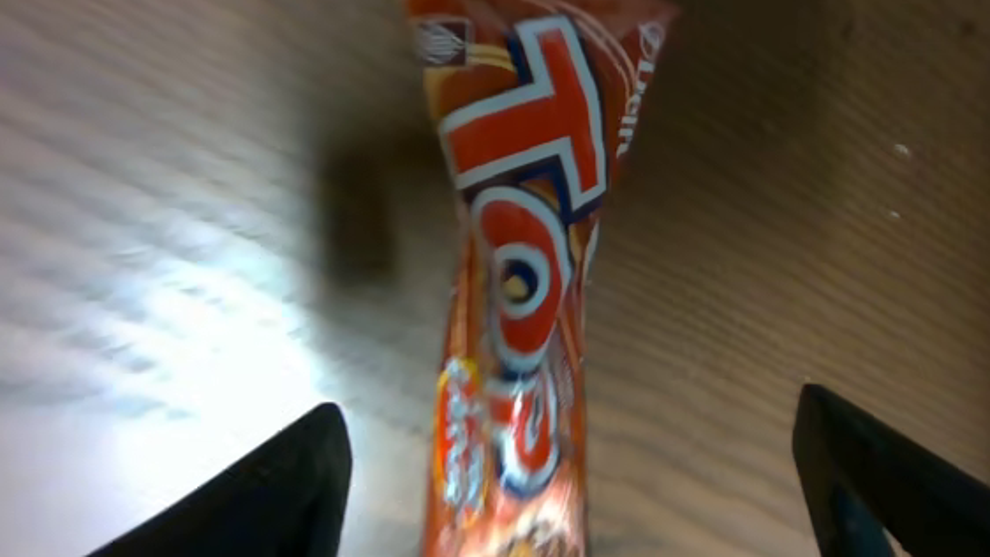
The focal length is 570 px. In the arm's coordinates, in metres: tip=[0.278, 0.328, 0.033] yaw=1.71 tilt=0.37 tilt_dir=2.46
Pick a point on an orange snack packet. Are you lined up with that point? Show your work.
Orange snack packet: pixel (520, 275)
Spot straight below the gripper: (539, 411)
Offset right in the image: about -0.004 m
Offset up in the image: about 0.028 m
Image right, in the arm's axes = (cos(yaw), sin(yaw)) = (cos(1.71), sin(1.71)) = (-0.139, 0.990)
Image up, in the arm's axes = (-sin(yaw), cos(yaw)) = (-0.990, -0.139)
Move = offset right * image right + offset up * image up = -0.004 * (-0.139, 0.990) + 0.028 * (-0.990, -0.139) = (-0.027, -0.008) m
Target = tip + move = (0.278, 0.328) + (-0.027, -0.008) = (0.251, 0.320) m
Length of the move = sqrt((-0.027)^2 + (-0.008)^2) = 0.028 m
Lined up (within 0.02 m)? 0.028 >= 0.02, so no
